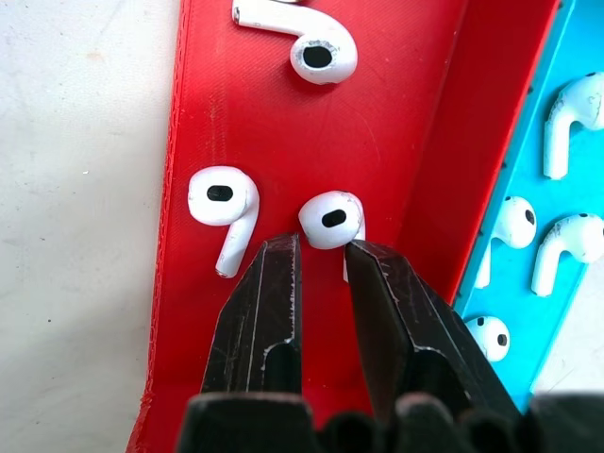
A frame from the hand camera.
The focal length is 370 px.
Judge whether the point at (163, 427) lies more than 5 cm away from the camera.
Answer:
yes
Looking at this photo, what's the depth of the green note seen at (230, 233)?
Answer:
This image doesn't seem to have a green note in it.
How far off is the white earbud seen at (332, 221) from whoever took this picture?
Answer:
9.8 cm
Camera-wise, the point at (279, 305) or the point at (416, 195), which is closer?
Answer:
the point at (279, 305)
